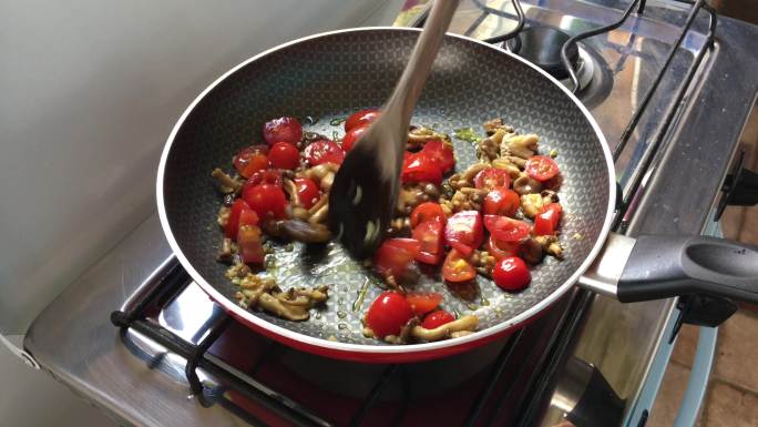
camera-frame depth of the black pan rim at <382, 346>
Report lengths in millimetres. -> Roughly 526 mm
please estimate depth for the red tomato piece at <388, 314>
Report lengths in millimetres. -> Roughly 578 mm
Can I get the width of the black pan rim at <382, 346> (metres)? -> Roughly 0.246 m
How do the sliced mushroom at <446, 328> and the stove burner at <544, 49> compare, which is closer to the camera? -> The sliced mushroom
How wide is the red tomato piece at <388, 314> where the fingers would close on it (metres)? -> Roughly 0.025 m
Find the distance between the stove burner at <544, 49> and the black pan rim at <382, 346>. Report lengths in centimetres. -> Roughly 34.2 cm
